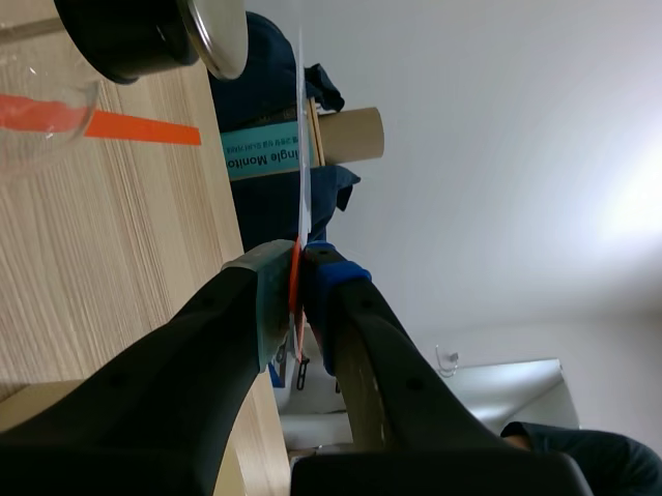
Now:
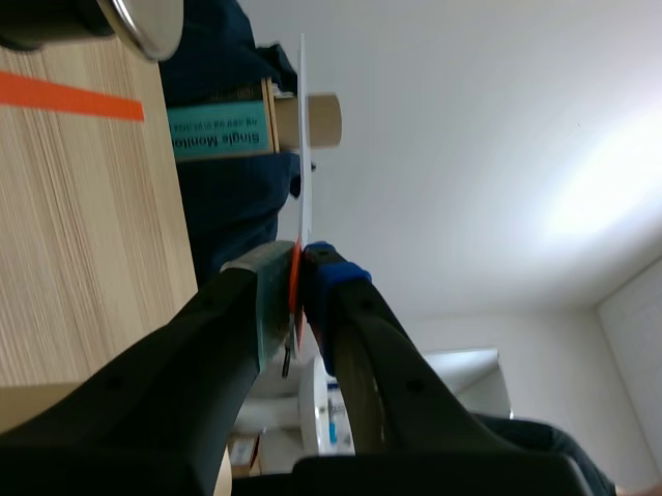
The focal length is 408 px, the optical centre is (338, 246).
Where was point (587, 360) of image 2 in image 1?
out of view
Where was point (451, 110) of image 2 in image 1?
[493, 114]
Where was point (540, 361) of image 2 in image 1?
[609, 372]
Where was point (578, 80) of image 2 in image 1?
[629, 71]
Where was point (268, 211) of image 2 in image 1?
[317, 224]
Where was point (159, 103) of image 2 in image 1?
[213, 127]
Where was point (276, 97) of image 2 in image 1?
[319, 115]
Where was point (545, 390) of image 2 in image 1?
[617, 403]
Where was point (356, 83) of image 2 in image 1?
[396, 95]
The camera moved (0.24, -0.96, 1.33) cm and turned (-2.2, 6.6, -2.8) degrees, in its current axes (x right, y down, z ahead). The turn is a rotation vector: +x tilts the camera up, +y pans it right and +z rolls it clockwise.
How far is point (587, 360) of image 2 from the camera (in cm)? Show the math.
Match in image 1: out of view, so can't triangulate
Estimated depth ≈ 239.1 cm
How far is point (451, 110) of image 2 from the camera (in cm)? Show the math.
Match in image 1: (493, 114)
Lens distortion: small
Without the rotation = (493, 114) rotated by (2.2, -6.6, 2.8) degrees = (449, 108)
Shift in x = 449 − 451 = -2 px, too small to triangulate
Estimated depth ≈ 113.7 cm
